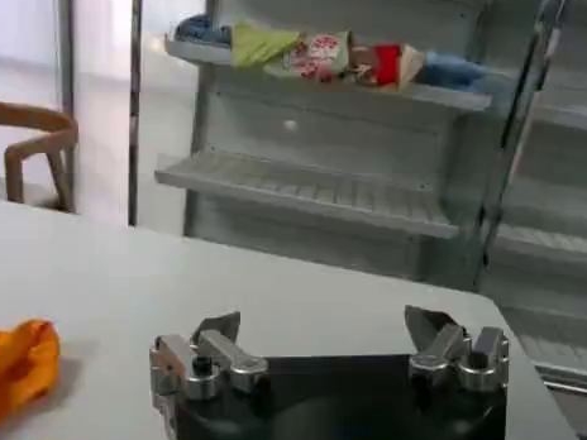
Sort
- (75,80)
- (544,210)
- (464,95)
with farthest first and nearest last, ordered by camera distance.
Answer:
(75,80)
(544,210)
(464,95)

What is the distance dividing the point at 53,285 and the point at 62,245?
113 millimetres

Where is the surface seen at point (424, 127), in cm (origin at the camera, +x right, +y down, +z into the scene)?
(45.5, -32.1, 143.8)

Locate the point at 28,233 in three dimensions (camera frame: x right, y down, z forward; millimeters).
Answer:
(-384, 20, 626)

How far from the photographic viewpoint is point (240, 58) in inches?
44.13

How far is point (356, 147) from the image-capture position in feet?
4.93

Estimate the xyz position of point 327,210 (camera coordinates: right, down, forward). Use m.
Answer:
(0.098, -0.027, 1.205)

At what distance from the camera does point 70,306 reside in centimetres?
46.9

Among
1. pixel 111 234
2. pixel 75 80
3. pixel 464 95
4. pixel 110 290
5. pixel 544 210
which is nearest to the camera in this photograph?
pixel 110 290

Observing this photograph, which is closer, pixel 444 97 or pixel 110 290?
pixel 110 290

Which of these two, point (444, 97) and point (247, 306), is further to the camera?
point (444, 97)

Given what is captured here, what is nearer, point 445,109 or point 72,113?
point 445,109

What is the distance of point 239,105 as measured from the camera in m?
1.53

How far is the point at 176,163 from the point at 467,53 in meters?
1.02

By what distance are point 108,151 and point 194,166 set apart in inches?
30.14

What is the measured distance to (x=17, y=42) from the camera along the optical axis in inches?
73.87

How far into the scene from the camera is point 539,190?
1.33 meters

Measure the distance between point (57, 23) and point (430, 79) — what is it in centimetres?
157.8

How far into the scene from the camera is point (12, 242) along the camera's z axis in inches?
23.35

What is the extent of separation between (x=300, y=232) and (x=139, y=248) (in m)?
1.00

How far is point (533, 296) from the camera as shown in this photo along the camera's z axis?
1.46 m

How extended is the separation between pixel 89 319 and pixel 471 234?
0.94 metres

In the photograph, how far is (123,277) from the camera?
1.785 feet
